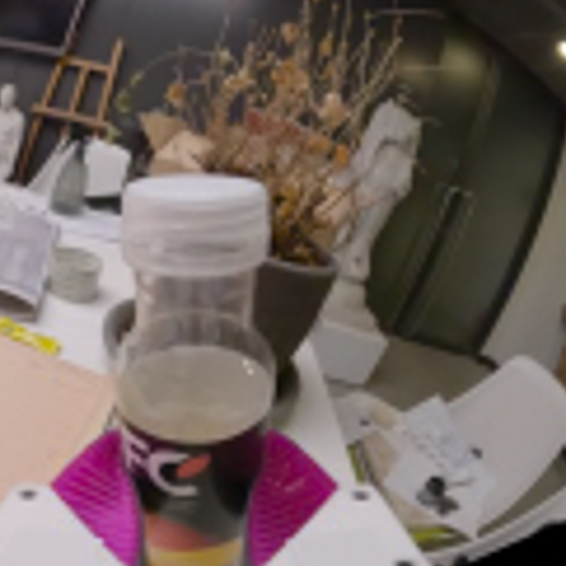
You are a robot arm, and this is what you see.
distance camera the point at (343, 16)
225.6 cm

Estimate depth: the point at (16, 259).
54.2 cm

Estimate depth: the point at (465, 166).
294.4 cm

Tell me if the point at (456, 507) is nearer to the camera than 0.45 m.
No

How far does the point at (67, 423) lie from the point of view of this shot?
34.5 cm

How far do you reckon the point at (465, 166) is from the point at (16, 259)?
319.1 cm

